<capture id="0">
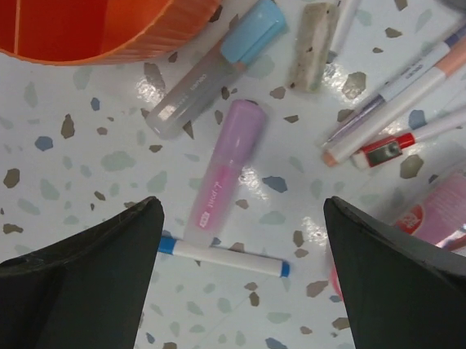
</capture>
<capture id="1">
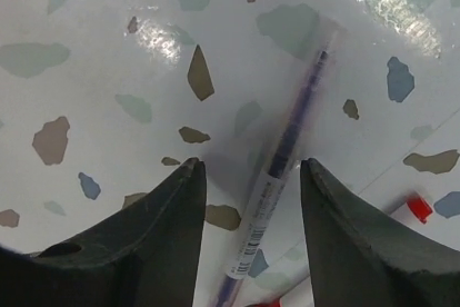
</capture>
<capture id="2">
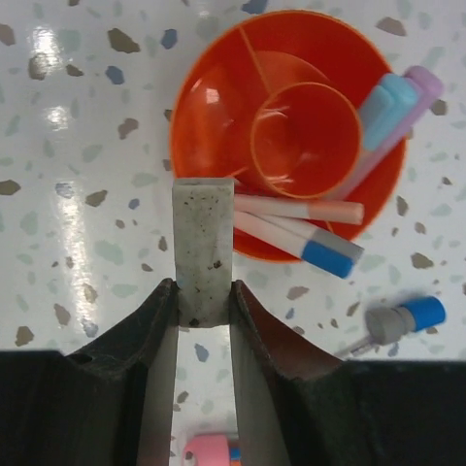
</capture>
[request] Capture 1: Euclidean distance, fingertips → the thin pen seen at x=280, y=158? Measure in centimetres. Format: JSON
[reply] {"result_cm": 1.2}
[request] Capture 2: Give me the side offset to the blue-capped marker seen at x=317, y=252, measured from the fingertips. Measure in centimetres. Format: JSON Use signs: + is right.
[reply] {"right_cm": 6.8}
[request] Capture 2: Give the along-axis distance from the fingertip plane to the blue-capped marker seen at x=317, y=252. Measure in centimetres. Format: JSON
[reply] {"result_cm": 6.0}
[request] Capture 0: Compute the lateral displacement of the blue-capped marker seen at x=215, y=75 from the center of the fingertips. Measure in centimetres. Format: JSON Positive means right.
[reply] {"right_cm": -1.9}
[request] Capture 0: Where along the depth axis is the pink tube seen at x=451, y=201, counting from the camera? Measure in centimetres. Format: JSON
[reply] {"result_cm": 19.4}
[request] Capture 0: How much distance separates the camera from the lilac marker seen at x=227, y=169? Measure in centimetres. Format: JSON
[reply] {"result_cm": 22.6}
